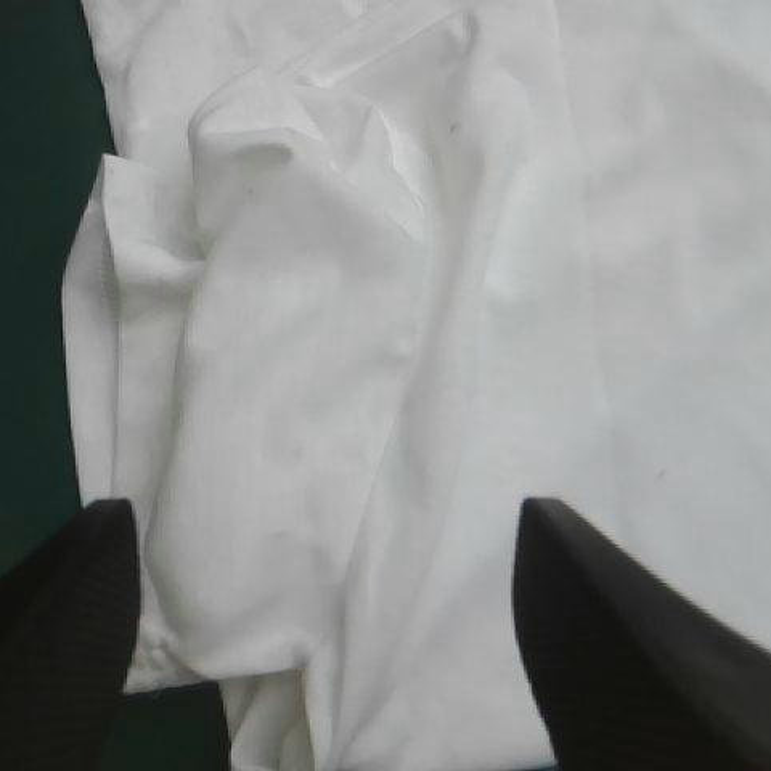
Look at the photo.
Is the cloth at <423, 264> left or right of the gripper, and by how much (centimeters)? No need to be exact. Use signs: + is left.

-3

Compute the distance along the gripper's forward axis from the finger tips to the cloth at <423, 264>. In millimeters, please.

149

